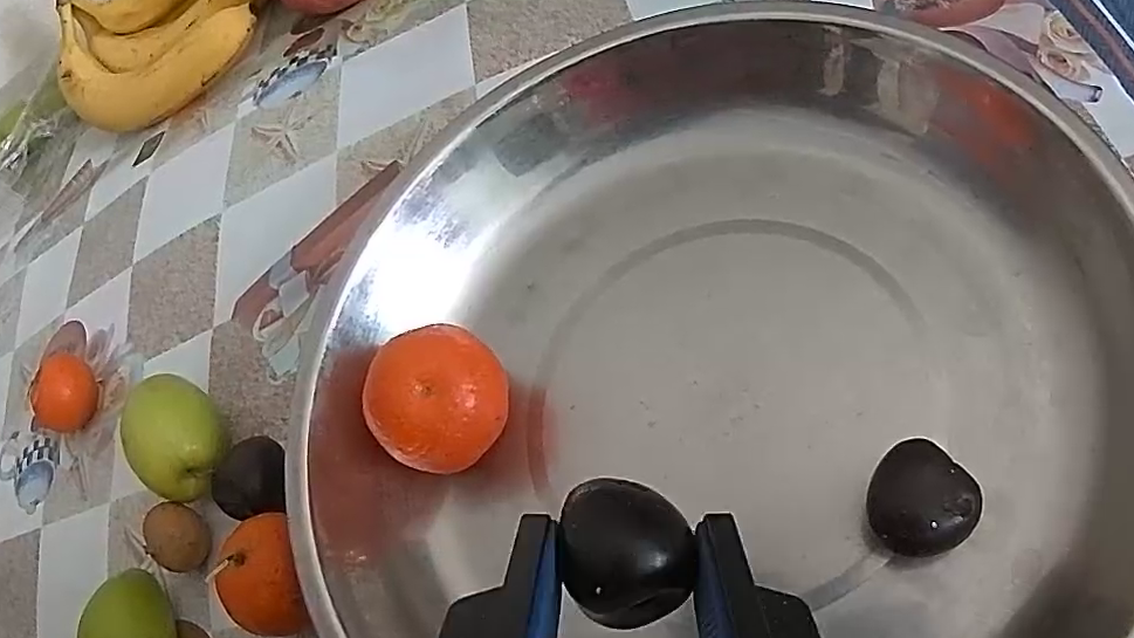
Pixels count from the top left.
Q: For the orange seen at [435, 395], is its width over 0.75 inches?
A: Yes
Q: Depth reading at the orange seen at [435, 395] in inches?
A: About 7.0 inches
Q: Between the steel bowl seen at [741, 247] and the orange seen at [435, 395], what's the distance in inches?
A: About 3.8 inches
